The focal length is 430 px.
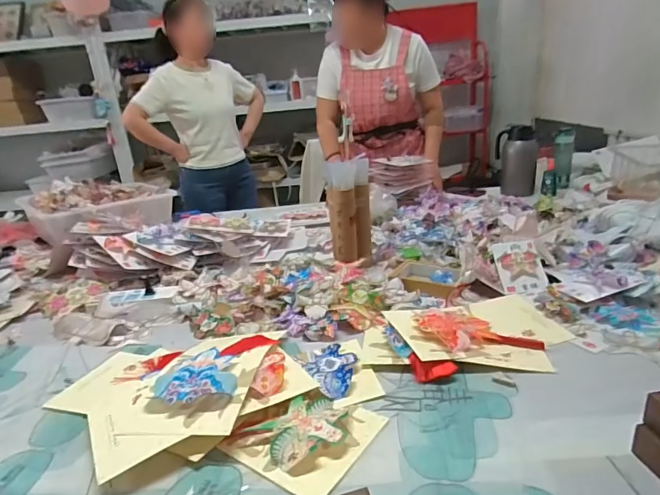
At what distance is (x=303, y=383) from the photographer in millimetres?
704

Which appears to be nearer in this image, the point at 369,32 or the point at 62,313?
the point at 62,313

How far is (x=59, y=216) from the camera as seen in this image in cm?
149.5

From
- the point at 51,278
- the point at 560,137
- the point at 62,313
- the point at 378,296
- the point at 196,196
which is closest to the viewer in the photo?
the point at 378,296

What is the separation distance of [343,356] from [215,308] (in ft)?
1.22

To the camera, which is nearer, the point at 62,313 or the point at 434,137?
the point at 62,313

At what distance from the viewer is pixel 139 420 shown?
2.086ft

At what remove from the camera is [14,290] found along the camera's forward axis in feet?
4.10

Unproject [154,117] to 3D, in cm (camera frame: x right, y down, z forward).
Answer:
(-76.0, -56.2, 187.6)

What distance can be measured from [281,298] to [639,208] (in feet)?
3.11

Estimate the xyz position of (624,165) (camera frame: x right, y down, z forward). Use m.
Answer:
(1.051, -0.292, 1.526)

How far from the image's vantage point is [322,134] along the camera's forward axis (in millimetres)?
1848

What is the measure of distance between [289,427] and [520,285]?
65.8 cm

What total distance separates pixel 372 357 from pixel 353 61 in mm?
1419

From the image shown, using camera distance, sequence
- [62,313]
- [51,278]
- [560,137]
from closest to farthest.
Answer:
[62,313]
[51,278]
[560,137]

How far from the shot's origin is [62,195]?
156.6 cm

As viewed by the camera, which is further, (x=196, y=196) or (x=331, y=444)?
(x=196, y=196)

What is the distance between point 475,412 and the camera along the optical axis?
636 millimetres

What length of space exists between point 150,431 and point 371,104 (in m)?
1.50

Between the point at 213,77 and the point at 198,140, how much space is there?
285mm

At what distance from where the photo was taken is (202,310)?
1.01 metres

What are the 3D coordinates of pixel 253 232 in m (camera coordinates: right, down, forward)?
(-0.241, -0.045, 1.355)

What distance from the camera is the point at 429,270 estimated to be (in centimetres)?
108.9
